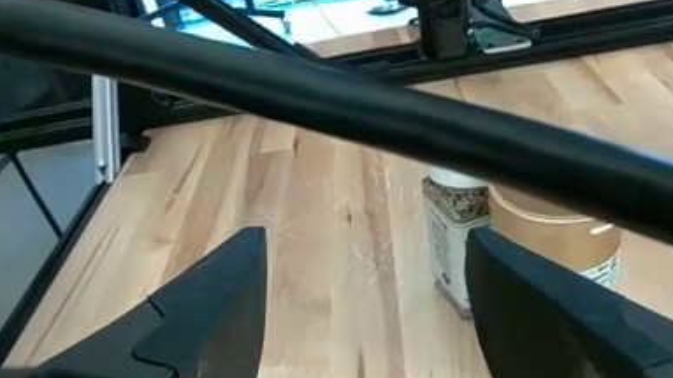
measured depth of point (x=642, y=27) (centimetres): 59.8
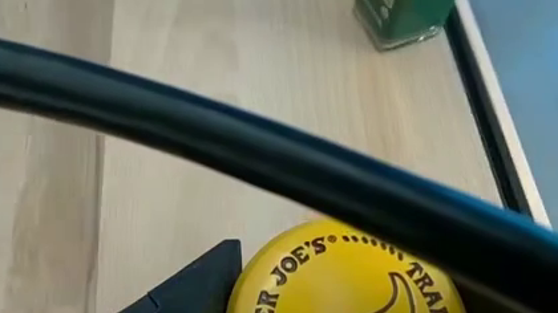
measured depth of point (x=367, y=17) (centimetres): 23.5
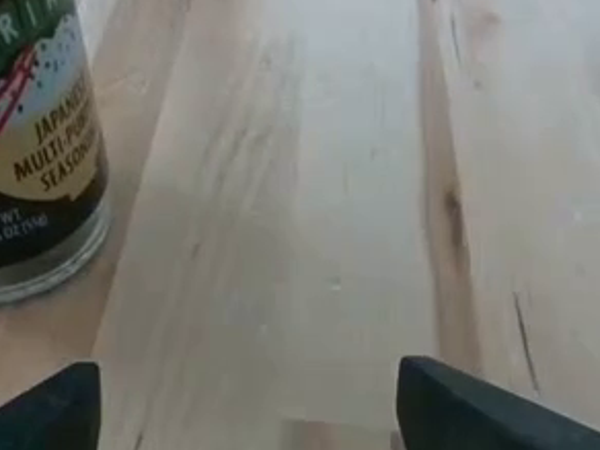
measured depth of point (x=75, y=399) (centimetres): 8.4
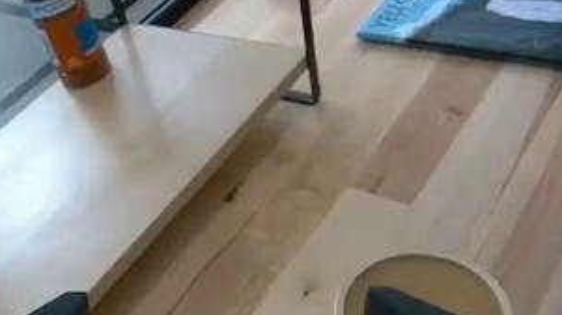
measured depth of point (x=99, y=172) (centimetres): 41.3
